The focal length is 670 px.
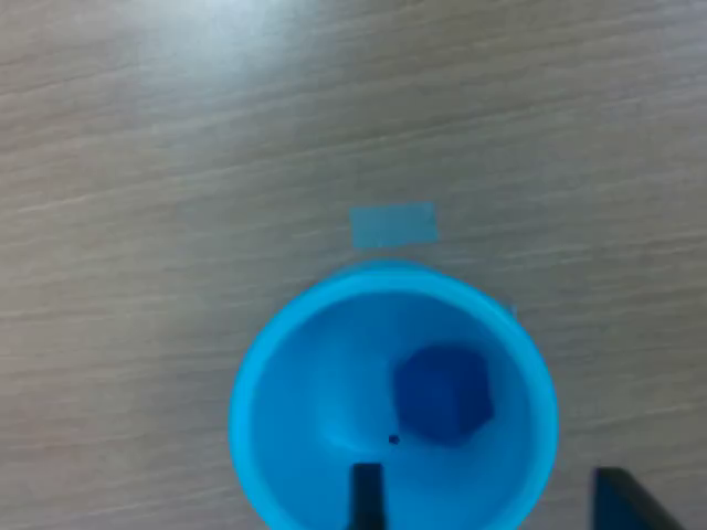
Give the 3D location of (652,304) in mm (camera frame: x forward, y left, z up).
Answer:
(272, -120, -15)

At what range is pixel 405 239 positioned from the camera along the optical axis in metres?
0.269

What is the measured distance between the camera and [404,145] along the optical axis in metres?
0.263

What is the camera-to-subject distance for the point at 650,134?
0.259 metres

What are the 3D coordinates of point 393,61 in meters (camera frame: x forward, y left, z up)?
(0.257, -0.016, 0.078)

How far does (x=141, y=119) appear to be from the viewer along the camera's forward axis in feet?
0.864

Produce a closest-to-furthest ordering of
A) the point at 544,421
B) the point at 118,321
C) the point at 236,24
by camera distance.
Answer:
the point at 544,421 < the point at 236,24 < the point at 118,321

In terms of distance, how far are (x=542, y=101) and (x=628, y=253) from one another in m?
0.069

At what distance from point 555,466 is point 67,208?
0.740 ft

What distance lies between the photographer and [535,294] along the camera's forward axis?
272 mm

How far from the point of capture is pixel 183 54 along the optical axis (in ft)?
0.848

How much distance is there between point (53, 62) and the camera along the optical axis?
0.260 metres

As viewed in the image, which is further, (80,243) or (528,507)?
(80,243)

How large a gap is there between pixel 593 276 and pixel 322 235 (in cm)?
10.9

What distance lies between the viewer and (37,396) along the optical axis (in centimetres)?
28.6

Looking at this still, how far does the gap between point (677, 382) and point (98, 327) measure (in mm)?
237

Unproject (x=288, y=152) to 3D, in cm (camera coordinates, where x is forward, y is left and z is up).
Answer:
(26.4, 2.5, 4.5)

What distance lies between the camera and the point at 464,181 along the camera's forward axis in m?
0.265

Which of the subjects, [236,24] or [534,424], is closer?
[534,424]

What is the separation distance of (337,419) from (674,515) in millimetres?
149

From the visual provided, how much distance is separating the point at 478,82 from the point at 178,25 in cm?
11.5

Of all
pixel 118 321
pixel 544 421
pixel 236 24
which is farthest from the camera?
pixel 118 321

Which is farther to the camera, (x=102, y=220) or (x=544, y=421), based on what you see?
(x=102, y=220)
